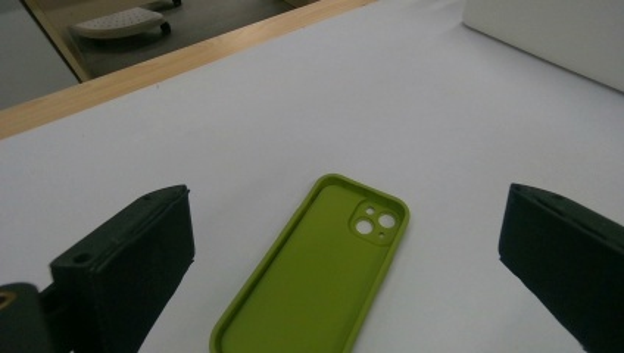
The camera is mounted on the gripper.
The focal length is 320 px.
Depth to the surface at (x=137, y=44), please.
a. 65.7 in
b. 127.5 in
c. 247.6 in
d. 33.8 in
a.

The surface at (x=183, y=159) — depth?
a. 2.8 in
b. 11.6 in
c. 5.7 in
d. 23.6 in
b.

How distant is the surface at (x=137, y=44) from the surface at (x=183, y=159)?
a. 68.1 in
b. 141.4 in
a.

